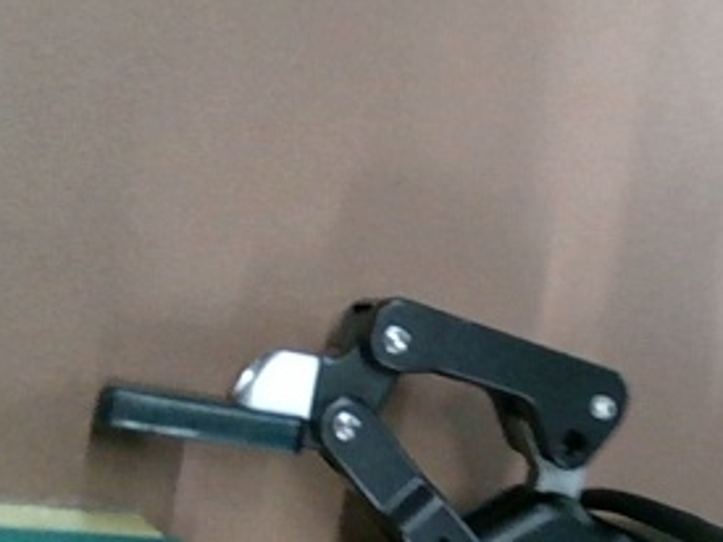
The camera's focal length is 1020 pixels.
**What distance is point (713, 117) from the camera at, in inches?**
about 11.6 inches

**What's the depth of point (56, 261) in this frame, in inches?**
about 8.2 inches

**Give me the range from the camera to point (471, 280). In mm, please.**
about 257 millimeters

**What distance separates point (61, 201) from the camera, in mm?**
about 208 millimeters

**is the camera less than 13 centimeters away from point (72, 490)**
no

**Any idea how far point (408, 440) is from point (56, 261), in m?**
about 0.092 meters

